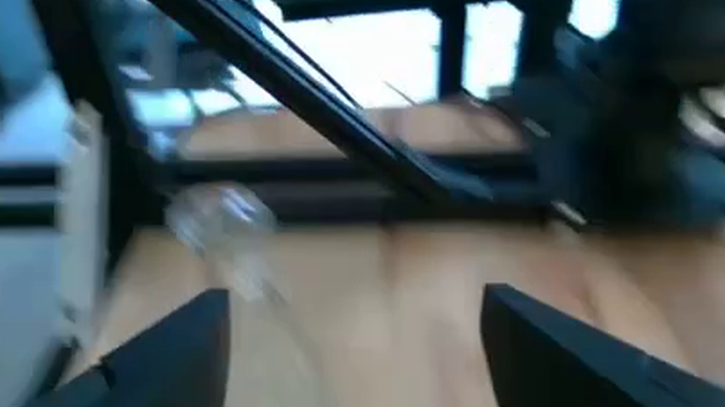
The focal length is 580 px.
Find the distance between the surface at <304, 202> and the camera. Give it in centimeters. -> 43.1 cm
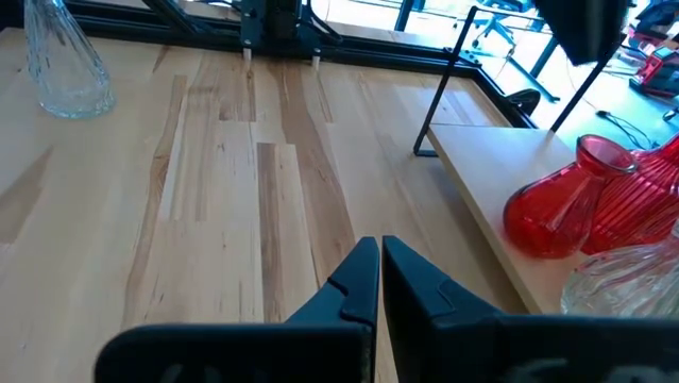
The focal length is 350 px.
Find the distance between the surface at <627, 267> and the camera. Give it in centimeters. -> 22.1 cm
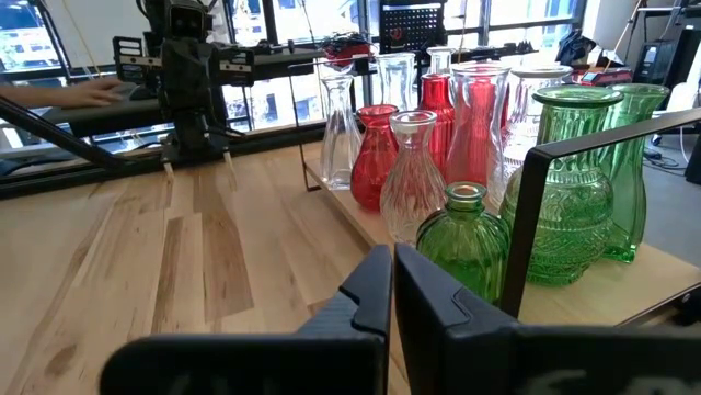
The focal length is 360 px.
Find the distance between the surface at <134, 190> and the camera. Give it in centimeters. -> 59.3 cm
